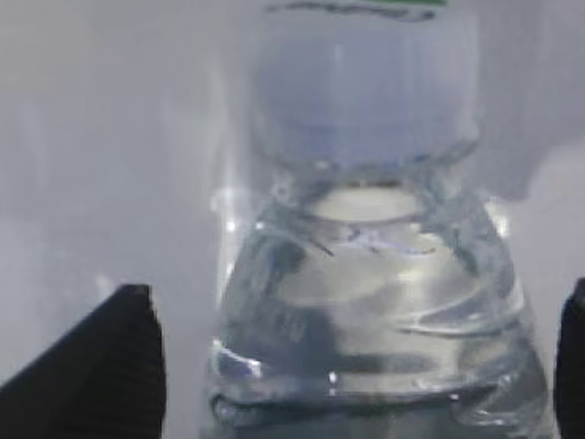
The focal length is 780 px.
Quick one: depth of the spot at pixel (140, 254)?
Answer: The camera is 15.7 cm from the spot at pixel (140, 254).
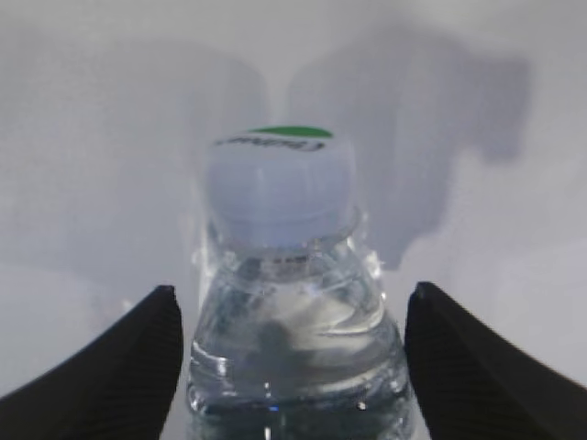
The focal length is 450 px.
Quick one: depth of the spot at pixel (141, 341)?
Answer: The camera is 9.1 cm from the spot at pixel (141, 341).
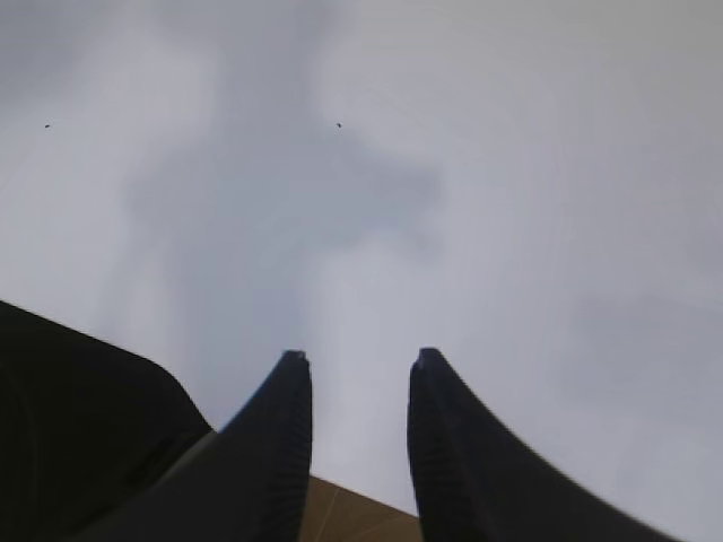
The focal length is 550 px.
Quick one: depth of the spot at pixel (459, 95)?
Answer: The camera is 31.8 cm from the spot at pixel (459, 95).
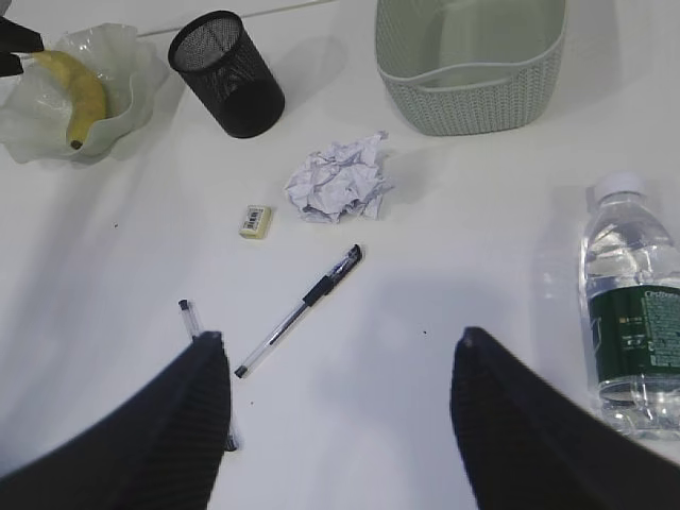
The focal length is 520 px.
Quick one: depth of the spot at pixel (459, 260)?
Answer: The camera is 43.1 cm from the spot at pixel (459, 260).
